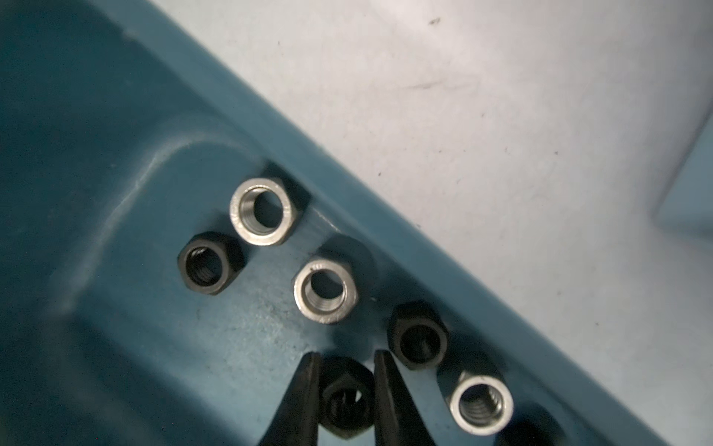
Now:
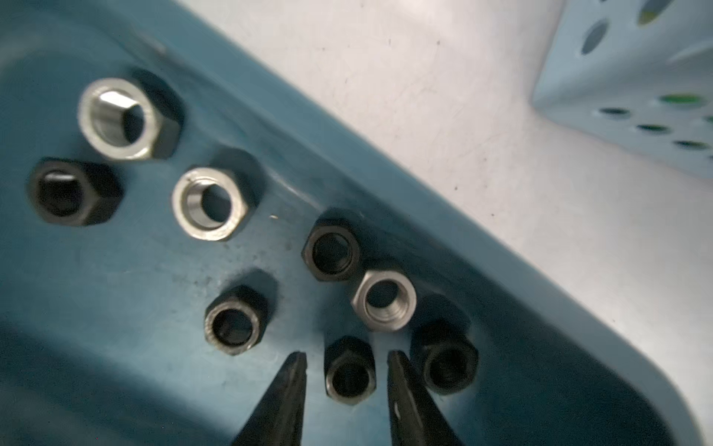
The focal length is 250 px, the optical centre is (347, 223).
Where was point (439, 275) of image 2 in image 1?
[531, 377]
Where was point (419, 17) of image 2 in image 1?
[539, 127]
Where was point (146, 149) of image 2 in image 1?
[279, 238]
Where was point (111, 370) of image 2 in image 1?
[211, 413]
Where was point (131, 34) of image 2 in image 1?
[272, 132]
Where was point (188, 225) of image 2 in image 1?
[304, 307]
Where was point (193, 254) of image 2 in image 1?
[295, 322]
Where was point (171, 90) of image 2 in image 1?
[298, 180]
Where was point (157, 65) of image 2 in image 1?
[289, 158]
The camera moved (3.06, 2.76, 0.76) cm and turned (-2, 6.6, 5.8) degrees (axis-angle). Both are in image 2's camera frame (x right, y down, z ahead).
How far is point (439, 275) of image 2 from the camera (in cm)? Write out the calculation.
Match in image 1: (531, 377)
Lens distortion: small, but non-square pixels can throw off triangulation
Depth ≈ 10.7 cm
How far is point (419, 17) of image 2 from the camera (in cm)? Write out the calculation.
Match in image 1: (539, 127)
Lens distortion: small, but non-square pixels can throw off triangulation
Depth ≈ 9.2 cm
